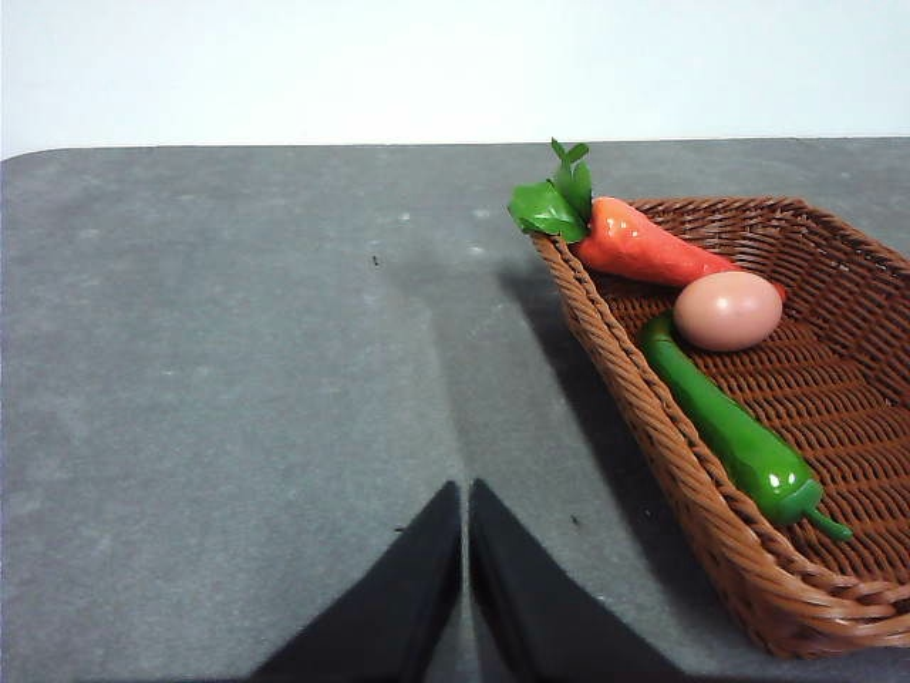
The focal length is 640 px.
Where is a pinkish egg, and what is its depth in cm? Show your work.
Location: (727, 309)
Opposite edges: (673, 316), (782, 307)
Span in pixels = sqrt((782 - 673)**2 + (316 - 307)**2) = 109 px
True span ~ 5.7 cm
Depth = focal length * true span / span in pixels = 640 * 5.7 / 109 = 33.5 cm
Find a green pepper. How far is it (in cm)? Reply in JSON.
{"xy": [727, 424], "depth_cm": 26.5}
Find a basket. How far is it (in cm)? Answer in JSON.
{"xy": [668, 427], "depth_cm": 22.8}
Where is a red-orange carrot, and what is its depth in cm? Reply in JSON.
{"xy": [649, 249], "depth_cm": 37.5}
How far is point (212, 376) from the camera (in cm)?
35.4
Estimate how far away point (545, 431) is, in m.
0.323
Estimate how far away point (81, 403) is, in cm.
33.2
